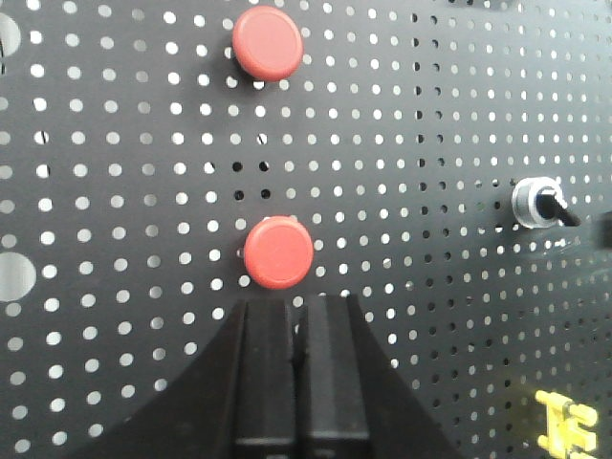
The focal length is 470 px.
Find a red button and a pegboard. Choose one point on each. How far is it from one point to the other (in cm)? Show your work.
Red button: at (269, 47), depth ≈ 23.6 cm
Pegboard: at (145, 155), depth ≈ 23.9 cm
Difference across the image ≈ 8.2 cm
Depth difference = 23.9 - 23.6 = 0.3 cm
Total distance = √(difference across the image² + depth difference²) = √(8.2² + 0.3²) = 8.2 cm
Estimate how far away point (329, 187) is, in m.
0.280
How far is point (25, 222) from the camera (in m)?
0.218
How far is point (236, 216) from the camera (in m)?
0.257
